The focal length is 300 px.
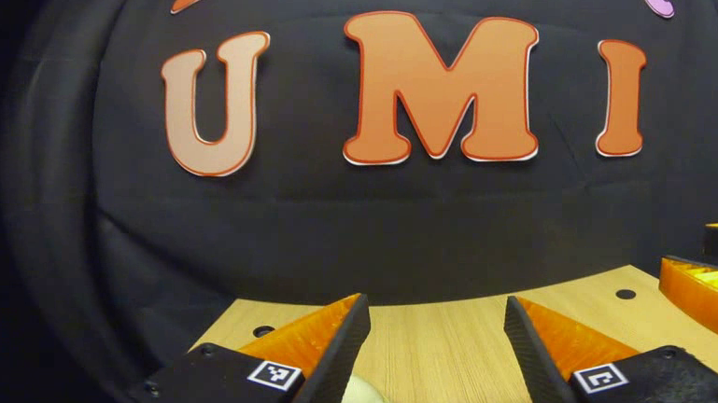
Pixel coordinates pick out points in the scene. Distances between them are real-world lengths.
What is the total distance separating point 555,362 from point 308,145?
20.31 inches

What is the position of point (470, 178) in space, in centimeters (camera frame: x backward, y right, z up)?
(-51.2, 20.0, 4.6)

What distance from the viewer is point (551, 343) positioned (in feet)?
0.26

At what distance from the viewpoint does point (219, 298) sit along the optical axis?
722 mm

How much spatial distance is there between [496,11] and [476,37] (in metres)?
0.08

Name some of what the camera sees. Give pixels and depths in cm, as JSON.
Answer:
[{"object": "wooden table", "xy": [461, 362], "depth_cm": 45.0}]

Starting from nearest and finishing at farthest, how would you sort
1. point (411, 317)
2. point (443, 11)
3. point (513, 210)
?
point (443, 11)
point (513, 210)
point (411, 317)

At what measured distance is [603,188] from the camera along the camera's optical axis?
484mm

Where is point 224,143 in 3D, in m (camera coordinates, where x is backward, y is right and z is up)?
(-0.552, -0.278, 0.120)

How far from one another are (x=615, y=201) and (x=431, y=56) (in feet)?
1.79

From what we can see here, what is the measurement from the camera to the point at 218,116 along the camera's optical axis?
53.8 cm

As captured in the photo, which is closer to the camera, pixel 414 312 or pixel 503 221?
pixel 503 221

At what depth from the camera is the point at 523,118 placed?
454mm

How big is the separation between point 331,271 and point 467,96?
0.48 meters

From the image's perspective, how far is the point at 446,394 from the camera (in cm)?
37.8

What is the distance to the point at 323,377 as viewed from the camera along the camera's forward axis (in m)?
0.08

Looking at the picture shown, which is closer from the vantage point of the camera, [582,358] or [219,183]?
[582,358]

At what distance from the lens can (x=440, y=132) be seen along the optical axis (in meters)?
0.49
